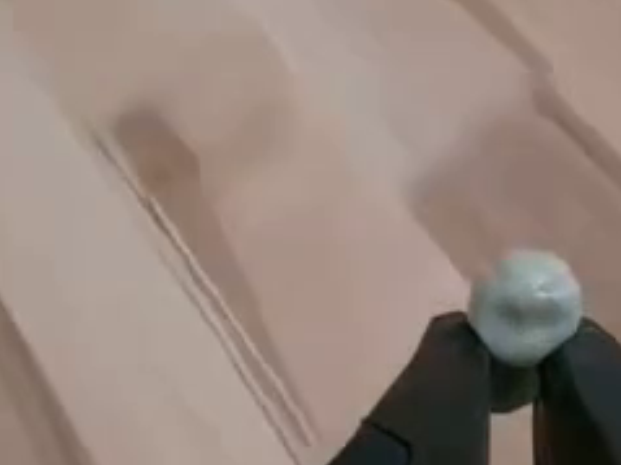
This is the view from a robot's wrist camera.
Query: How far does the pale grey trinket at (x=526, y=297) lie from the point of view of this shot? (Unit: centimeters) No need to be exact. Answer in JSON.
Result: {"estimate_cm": 10}
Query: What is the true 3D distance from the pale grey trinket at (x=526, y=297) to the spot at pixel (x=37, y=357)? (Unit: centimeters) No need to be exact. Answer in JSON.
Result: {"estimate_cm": 15}
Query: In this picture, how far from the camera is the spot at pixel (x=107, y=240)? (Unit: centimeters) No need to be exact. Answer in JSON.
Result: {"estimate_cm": 21}
